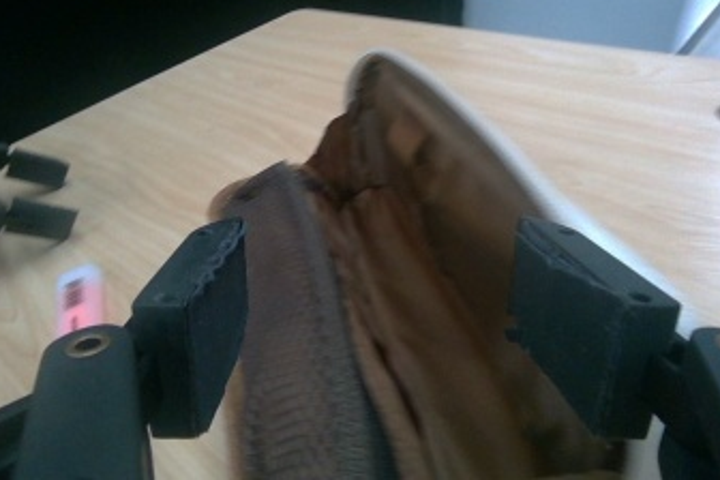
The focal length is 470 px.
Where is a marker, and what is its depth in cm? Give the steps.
Location: (80, 296)
Edge pixels: (58, 300), (103, 300)
Size in pixels = 103 - 58 = 45 px
Actual size ≈ 2.4 cm
Distance from the camera = focal length × actual size / size in pixels = 470 × 2.4 / 45 = 25.1 cm
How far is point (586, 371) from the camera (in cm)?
7.5
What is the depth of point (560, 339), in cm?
8.2
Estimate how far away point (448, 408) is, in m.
0.187
